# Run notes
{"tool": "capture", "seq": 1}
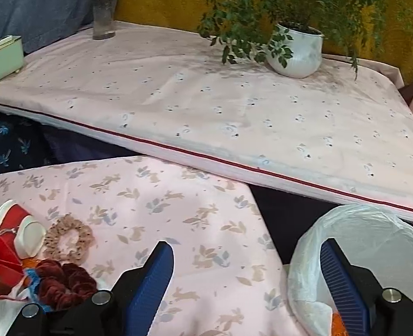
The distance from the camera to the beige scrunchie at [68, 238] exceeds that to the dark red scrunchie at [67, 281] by 10 cm.
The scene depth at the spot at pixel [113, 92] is 56 cm.
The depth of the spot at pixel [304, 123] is 50 cm.
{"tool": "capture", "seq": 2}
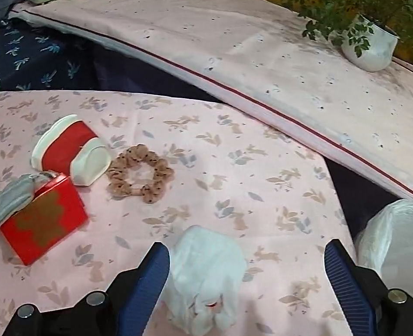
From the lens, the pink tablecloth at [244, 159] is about 35 cm away.
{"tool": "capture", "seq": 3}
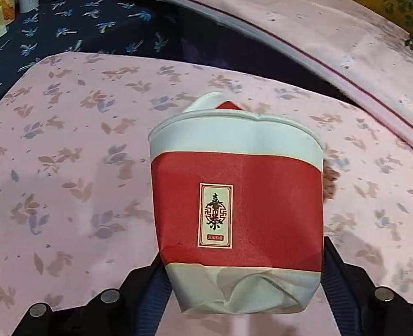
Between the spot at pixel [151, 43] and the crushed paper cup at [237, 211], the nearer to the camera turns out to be the crushed paper cup at [237, 211].
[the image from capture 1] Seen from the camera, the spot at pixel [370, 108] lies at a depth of 59 cm.
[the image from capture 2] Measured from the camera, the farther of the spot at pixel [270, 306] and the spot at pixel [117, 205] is the spot at pixel [117, 205].
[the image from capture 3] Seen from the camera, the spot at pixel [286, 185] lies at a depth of 11 cm.
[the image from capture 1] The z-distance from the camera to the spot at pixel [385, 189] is 36 cm.
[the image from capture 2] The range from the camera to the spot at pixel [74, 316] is 7 cm.
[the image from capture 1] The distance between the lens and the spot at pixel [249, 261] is 31 cm.
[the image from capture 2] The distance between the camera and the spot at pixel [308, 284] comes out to 25 cm.
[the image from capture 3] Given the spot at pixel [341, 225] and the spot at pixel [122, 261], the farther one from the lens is the spot at pixel [341, 225].
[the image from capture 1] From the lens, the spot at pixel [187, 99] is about 54 cm away.
